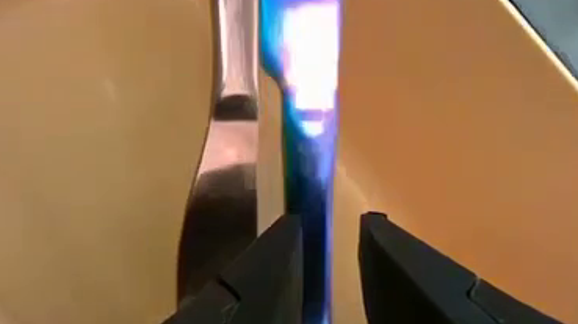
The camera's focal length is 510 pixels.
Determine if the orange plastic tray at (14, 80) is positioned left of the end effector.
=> Yep.
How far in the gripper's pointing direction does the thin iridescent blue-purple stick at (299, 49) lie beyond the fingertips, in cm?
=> Roughly 1.2 cm.
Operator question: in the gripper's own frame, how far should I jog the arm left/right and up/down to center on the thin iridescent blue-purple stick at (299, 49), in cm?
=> You'd move 0.9 cm left and 3.9 cm up.
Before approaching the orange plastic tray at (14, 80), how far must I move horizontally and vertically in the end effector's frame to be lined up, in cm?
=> It's 8.8 cm left and 2.6 cm up.
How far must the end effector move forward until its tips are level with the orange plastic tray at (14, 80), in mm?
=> I'd say 43 mm.
